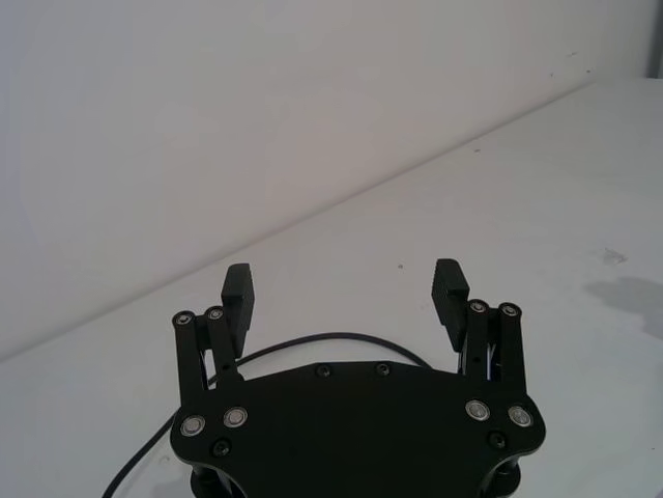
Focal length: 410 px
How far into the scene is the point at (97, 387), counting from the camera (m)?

Approx. 0.350 metres.

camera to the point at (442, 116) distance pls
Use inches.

Approx. 23.8 inches.

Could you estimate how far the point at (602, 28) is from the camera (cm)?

Approx. 73.8 centimetres.

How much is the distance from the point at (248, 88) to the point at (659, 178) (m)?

Approx. 0.503 metres.

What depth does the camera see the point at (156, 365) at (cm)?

Approx. 36.1 centimetres.

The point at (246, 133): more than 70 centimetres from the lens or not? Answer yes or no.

No.

